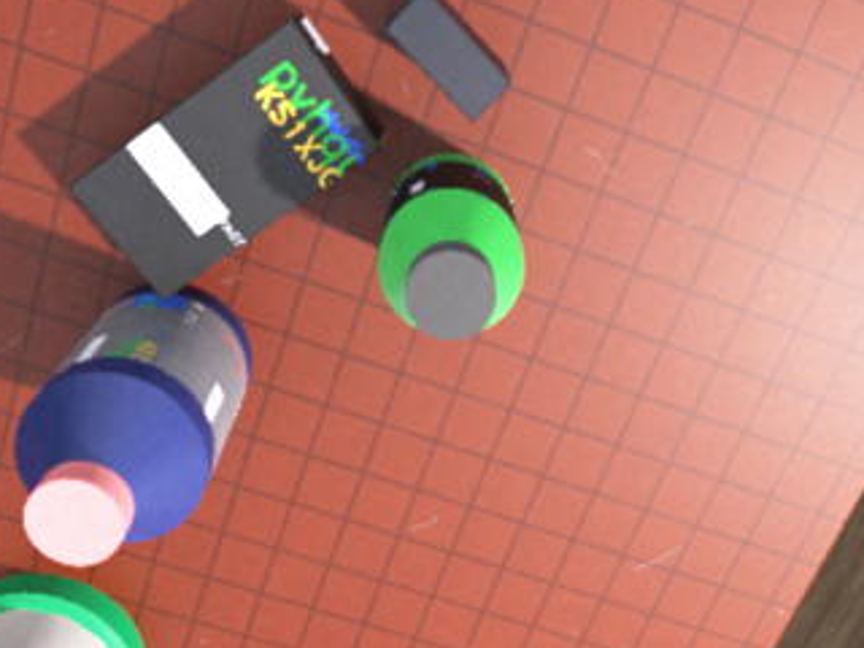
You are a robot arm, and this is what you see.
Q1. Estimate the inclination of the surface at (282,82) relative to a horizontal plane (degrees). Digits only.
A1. 0

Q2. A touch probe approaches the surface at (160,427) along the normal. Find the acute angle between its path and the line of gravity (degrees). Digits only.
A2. 56

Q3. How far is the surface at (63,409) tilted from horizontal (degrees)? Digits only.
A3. 56

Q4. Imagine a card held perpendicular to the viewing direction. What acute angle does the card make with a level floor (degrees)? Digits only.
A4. 19

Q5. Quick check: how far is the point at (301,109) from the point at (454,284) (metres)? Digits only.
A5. 0.100

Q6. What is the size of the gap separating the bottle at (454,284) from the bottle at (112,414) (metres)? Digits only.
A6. 0.073

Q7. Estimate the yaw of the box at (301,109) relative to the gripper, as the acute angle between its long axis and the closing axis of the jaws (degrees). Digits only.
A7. 36

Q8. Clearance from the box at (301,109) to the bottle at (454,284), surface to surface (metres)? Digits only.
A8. 0.017

